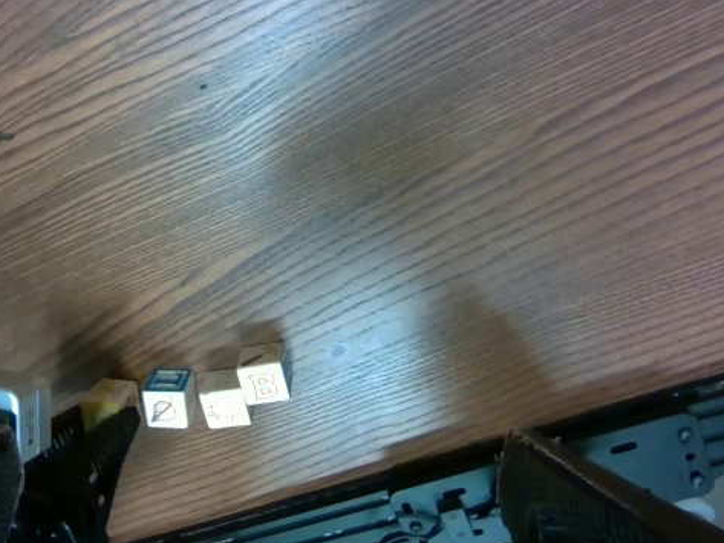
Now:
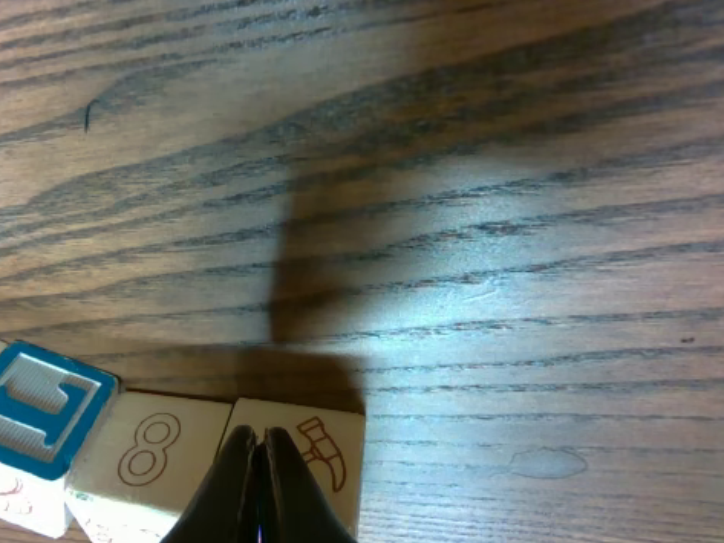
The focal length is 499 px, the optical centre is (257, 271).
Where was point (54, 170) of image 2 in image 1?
[174, 301]
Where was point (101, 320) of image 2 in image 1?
[191, 347]
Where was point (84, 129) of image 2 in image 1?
[181, 287]
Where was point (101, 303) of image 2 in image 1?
[190, 340]
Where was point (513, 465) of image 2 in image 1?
[329, 355]
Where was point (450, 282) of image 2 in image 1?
[280, 299]
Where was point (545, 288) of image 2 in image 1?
[301, 294]
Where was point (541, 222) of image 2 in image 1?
[291, 278]
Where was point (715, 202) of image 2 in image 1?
[319, 264]
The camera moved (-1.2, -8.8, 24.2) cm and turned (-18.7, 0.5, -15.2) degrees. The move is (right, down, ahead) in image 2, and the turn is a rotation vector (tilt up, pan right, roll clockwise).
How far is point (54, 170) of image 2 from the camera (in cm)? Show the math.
Same point in image 1: (174, 301)
Lens distortion: small
With the camera's turn undone = (174, 301) rotated by (18.7, -0.5, 15.2) degrees = (183, 112)
Shift in x = 183 − 54 = 129 px
Pixels from centre = 183 − 257 = -74 px
Depth = (focal length × move right − pixels from centre × move ahead) ÷ shift = (499 × (-1.2) − (-74) × 24.2) ÷ 129 = (-598.8 − (-1790.8)) ÷ 129 = 1192 ÷ 129 = 9.2 cm
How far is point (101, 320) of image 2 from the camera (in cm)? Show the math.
Same point in image 1: (191, 347)
Lens distortion: small
With the camera's turn undone = (191, 347) rotated by (18.7, -0.5, 15.2) degrees = (190, 164)
Shift in y = 164 − 320 = -156 px
Pixels from centre = 164 − 271 = -107 px
Depth = (focal length × move down − pixels from centre × move ahead) ÷ shift = (499 × (-8.8) − (-107) × 24.2) ÷ (-156) = (-4391.2 − (-2589.4)) ÷ (-156) = -1801.8 ÷ (-156) = 11.5 cm
